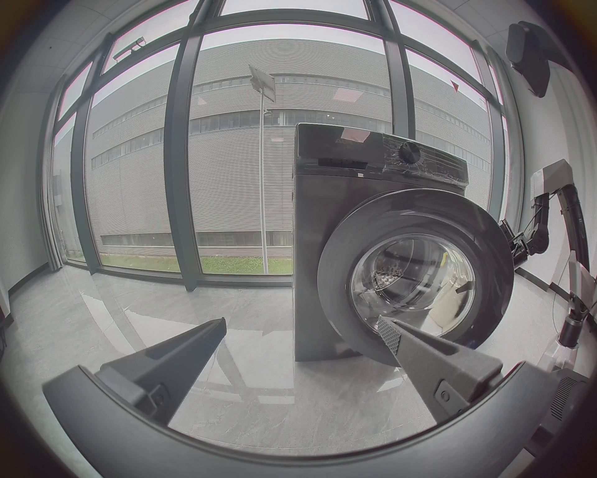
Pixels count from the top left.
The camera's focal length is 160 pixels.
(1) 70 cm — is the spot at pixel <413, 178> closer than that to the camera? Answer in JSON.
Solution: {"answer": true}
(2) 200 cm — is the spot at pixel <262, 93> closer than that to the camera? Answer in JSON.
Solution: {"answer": true}
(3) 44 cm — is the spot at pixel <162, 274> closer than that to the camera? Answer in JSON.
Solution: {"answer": false}
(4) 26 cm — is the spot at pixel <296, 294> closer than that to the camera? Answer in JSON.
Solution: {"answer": false}
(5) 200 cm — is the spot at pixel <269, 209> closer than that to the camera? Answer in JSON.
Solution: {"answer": true}
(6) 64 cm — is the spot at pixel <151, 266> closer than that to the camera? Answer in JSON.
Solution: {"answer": false}
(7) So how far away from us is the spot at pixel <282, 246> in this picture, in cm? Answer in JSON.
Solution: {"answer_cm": 111.0}
